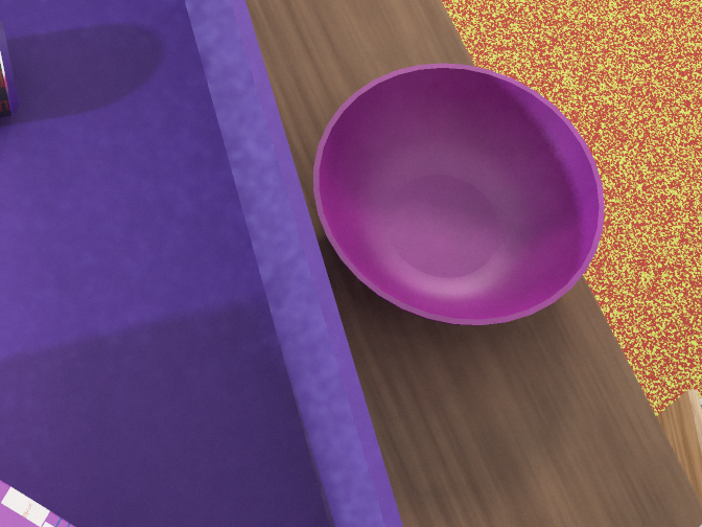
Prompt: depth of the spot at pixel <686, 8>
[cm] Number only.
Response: 188.7

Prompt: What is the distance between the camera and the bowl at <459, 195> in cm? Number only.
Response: 68.4

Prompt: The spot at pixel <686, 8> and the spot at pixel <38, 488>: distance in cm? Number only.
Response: 154.3

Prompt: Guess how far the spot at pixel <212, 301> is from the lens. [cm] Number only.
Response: 63.8

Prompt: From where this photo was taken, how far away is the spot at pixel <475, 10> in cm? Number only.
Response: 183.0

